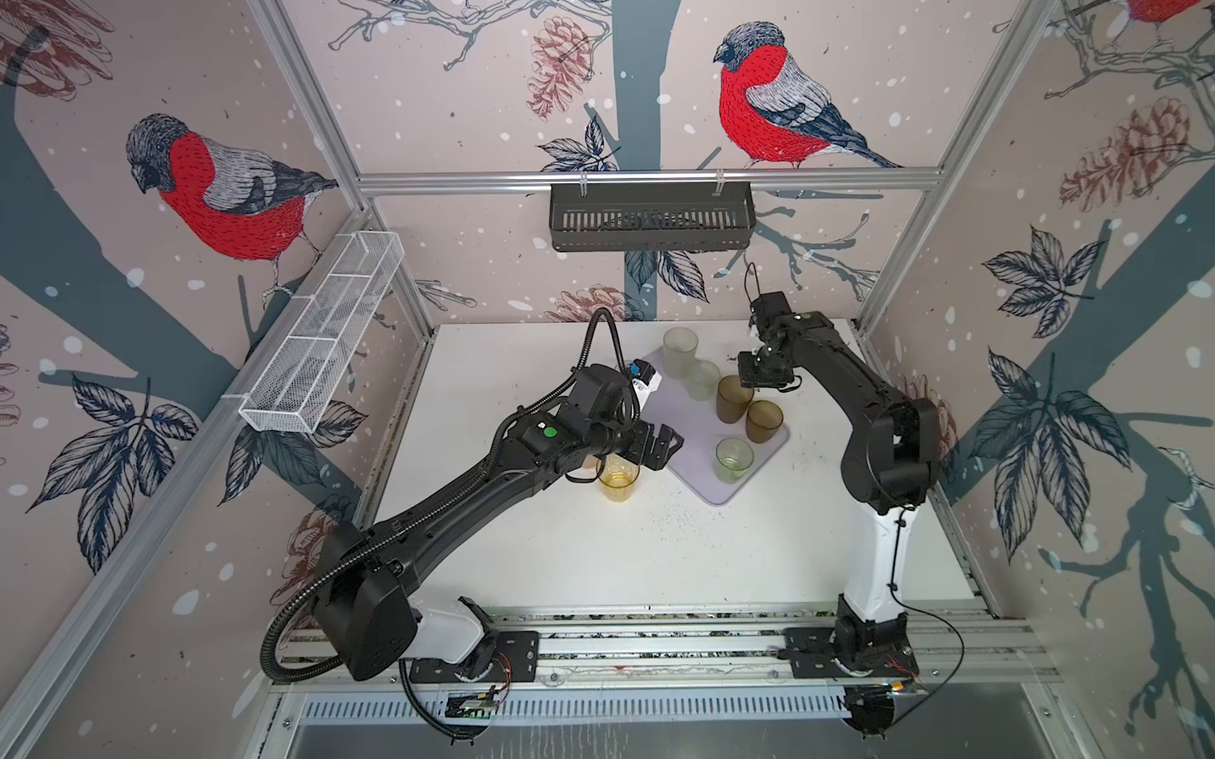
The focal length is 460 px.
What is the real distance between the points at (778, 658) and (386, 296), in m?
1.098
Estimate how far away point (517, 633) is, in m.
0.762
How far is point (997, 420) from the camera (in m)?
0.815
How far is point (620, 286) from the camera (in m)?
1.190
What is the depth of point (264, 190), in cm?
74.1
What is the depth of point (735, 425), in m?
1.021
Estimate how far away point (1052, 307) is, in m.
0.702
